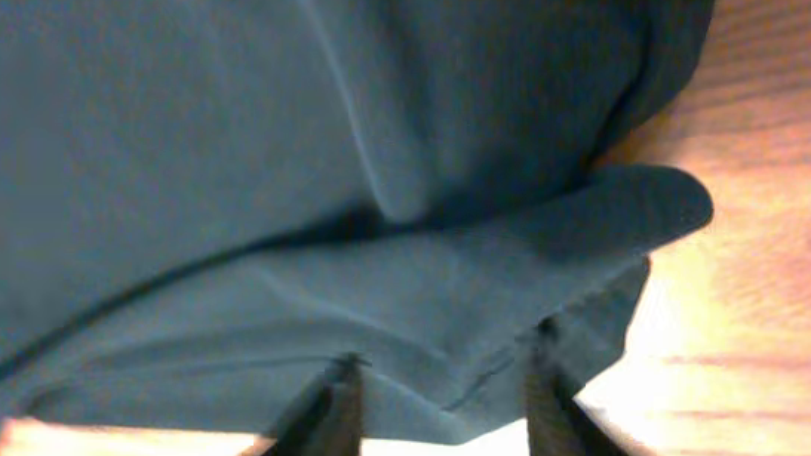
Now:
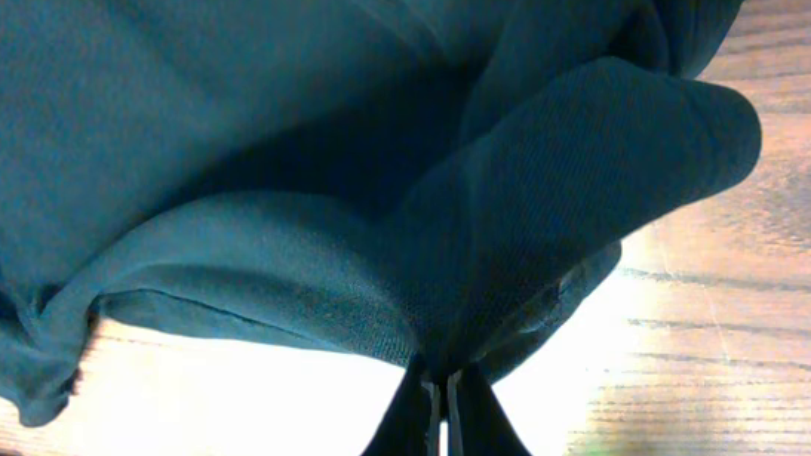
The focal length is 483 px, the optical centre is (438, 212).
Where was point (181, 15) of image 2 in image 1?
[123, 111]
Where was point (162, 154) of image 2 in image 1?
[115, 255]
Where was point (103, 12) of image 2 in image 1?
[45, 114]
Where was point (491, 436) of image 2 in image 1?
on the gripper
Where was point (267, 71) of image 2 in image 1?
[215, 162]
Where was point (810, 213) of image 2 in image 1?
out of view
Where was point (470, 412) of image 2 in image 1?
on the gripper
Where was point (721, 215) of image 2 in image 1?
[735, 286]
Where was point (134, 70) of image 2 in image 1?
[80, 170]
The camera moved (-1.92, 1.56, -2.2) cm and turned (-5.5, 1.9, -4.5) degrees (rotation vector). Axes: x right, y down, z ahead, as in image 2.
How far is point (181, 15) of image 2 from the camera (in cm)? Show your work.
In image 1: (123, 111)
Lens distortion: small
Corrected for the turn = (123, 111) rotated by (5.5, -1.9, 4.5) degrees = (102, 32)
Parallax in x = 102 - 181 = -79 px
Pixels from centre = 102 - 438 = -336 px
Depth = (focal length × move right - pixels from centre × move ahead) / parallax = (483 × (-1.92) - (-336) × (-2.2)) / (-79) = (-927.36 - 739.2) / (-79) = -1666.56 / (-79) = 21.1 cm
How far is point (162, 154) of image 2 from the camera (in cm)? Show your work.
In image 1: (115, 255)
Lens distortion: small
Corrected for the turn = (115, 255) rotated by (5.5, -1.9, 4.5) degrees = (91, 182)
Parallax in x = 91 - 162 = -71 px
Pixels from centre = 91 - 438 = -347 px
Depth = (focal length × move right - pixels from centre × move ahead) / parallax = (483 × (-1.92) - (-347) × (-2.2)) / (-71) = (-927.36 - 763.4) / (-71) = -1690.76 / (-71) = 23.8 cm
